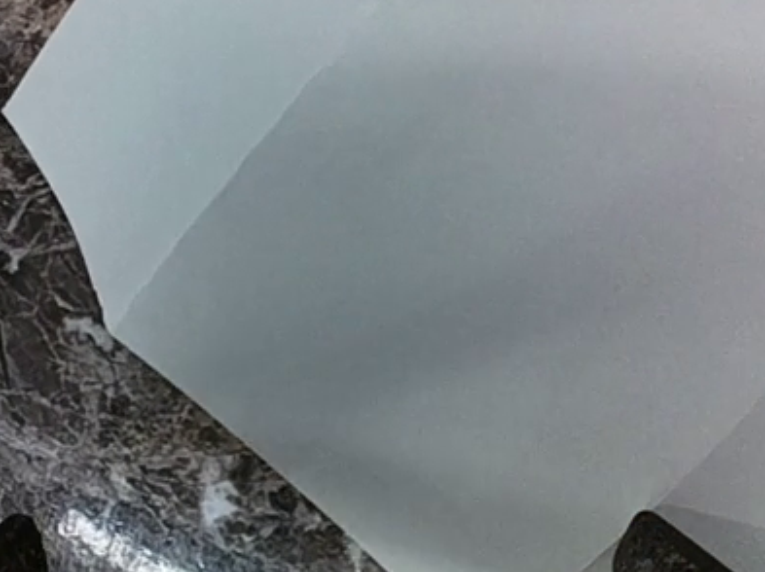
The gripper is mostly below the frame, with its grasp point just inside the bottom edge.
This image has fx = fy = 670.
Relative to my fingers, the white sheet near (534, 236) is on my right.
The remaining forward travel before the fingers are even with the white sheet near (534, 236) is 3.2 centimetres.
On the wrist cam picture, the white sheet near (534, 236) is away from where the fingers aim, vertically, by 4.0 centimetres up.
